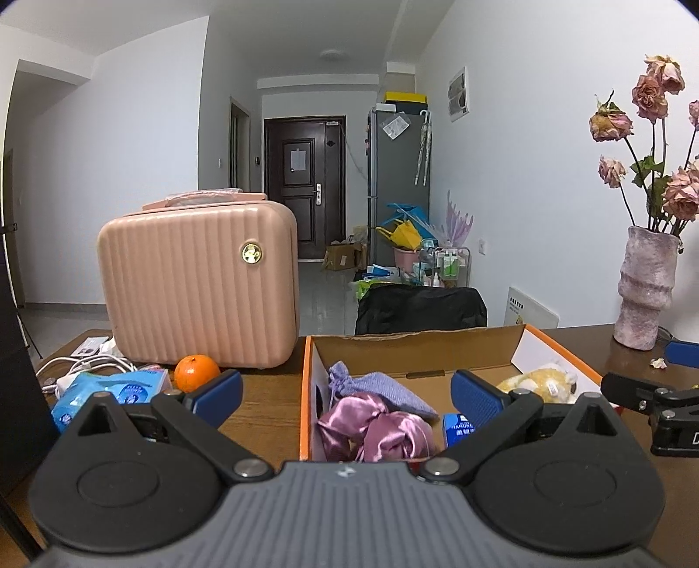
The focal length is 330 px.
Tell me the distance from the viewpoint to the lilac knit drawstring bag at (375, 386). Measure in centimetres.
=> 31.7
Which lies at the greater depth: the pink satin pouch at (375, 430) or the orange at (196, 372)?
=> orange
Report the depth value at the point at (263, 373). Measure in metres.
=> 0.452
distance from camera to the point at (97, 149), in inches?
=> 83.8
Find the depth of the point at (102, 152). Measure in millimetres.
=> 2145
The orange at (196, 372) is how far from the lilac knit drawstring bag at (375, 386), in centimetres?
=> 21.8
